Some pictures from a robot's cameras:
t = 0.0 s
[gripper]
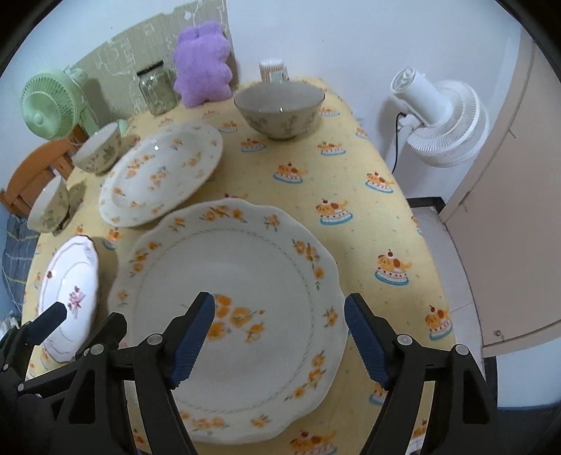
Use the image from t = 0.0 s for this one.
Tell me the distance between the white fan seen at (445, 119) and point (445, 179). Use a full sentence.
Measured point to point, the white fan seen at (445, 119) and point (445, 179) are 69.2cm apart.
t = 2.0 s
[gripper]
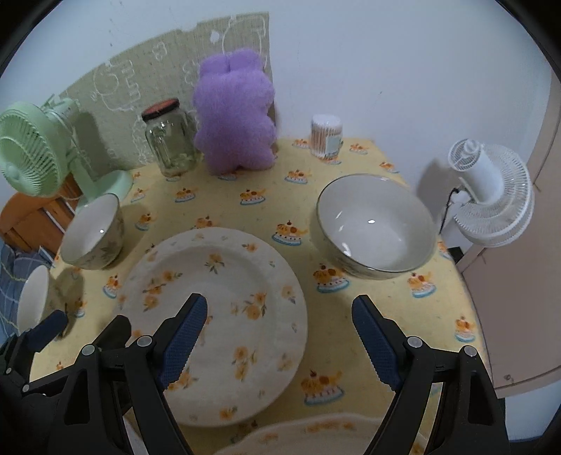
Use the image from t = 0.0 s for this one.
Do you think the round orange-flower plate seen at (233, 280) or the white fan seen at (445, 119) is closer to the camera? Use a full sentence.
Between the white fan seen at (445, 119) and the round orange-flower plate seen at (233, 280), the nearer to the camera turns out to be the round orange-flower plate.
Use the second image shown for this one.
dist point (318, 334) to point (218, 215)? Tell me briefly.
The straight-line distance between point (318, 334) and point (218, 215) is 20.2cm.
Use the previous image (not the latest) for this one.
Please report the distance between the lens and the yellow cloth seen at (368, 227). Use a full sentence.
Measured from the camera, the yellow cloth seen at (368, 227) is 21.4cm away.
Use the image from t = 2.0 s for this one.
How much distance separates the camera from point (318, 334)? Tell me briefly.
Measured from the camera, point (318, 334) is 19.2cm away.
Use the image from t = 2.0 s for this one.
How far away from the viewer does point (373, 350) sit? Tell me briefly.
Point (373, 350) appears at a camera distance of 7.9cm.
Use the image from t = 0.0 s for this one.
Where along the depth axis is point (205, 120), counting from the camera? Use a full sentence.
Seen from the camera, point (205, 120) lies at a depth of 35.5cm.
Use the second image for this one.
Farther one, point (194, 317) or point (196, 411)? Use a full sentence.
Ranking point (194, 317) and point (196, 411) by depth, the farther comes out as point (196, 411).
